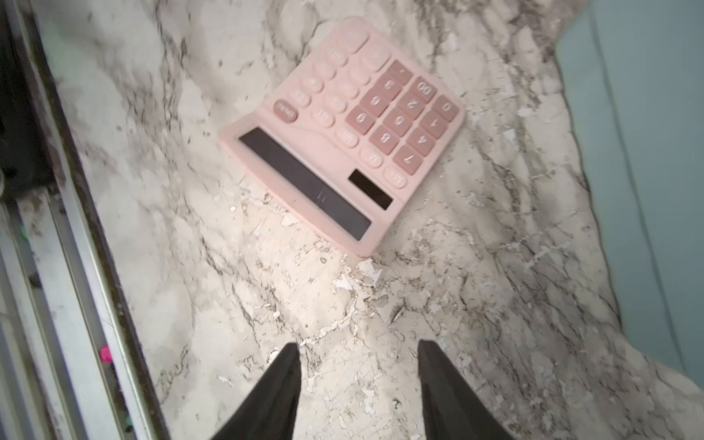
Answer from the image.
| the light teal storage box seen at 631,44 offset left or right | Right by 181 millimetres |
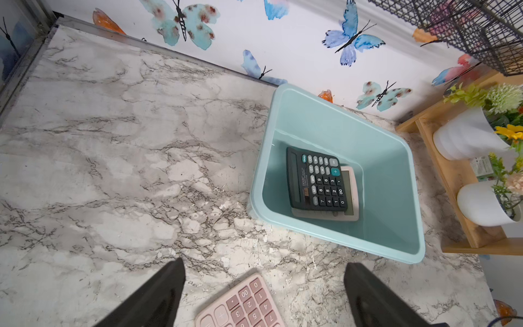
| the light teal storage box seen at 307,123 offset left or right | Right by 84 millimetres |
